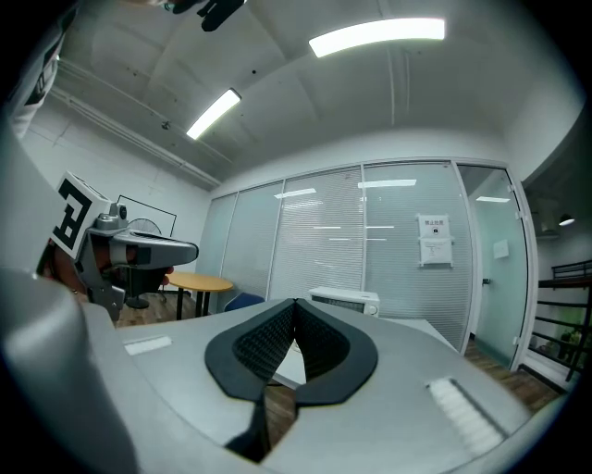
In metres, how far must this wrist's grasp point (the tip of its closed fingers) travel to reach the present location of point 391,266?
1.33

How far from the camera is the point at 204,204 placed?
117.51 inches

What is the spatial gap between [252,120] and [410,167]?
8.918 ft

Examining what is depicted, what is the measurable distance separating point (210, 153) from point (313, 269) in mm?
3428

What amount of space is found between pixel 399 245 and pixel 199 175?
11.754 feet

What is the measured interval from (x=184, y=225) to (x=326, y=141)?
317.9 centimetres

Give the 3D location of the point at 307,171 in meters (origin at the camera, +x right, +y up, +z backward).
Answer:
(0.145, 0.814, -1.797)

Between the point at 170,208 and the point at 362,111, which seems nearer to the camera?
the point at 362,111

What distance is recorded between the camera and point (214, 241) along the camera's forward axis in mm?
2474

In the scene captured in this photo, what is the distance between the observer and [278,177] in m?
2.06

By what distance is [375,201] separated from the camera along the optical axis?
4.290 ft

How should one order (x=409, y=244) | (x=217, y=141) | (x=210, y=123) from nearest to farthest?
1. (x=409, y=244)
2. (x=210, y=123)
3. (x=217, y=141)

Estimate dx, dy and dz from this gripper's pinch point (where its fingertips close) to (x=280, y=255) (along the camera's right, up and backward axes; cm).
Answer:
(-18.9, -24.1, -156.8)

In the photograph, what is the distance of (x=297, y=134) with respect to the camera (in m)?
2.15

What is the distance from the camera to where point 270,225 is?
1.87m

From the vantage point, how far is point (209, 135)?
2.51 m

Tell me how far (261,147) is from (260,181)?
3.139 ft

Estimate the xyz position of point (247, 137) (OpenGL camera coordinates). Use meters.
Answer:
(-1.063, 2.033, -2.578)

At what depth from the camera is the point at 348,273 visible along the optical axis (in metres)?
1.26

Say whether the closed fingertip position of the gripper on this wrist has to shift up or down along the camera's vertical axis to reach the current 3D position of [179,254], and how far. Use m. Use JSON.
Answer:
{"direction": "up", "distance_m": 0.026}

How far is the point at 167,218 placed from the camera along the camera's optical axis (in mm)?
2166

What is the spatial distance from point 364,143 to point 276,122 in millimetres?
1713

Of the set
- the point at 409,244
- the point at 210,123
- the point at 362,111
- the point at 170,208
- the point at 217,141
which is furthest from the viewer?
the point at 217,141

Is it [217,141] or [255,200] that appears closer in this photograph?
[255,200]

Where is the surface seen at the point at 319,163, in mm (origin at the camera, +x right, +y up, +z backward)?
(307, 924, -1759)

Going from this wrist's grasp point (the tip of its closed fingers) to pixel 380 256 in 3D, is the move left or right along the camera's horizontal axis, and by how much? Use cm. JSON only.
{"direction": "right", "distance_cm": 77.8}

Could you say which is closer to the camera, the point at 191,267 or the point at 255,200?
the point at 255,200
